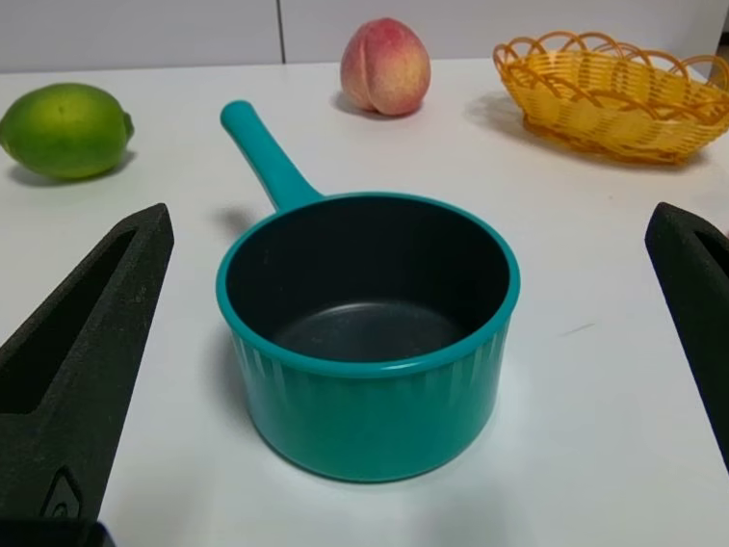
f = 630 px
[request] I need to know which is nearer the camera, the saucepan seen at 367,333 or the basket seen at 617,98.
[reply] The saucepan
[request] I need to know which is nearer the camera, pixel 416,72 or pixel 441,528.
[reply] Pixel 441,528
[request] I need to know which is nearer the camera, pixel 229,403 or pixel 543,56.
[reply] Pixel 229,403
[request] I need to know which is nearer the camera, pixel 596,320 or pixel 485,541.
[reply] Pixel 485,541
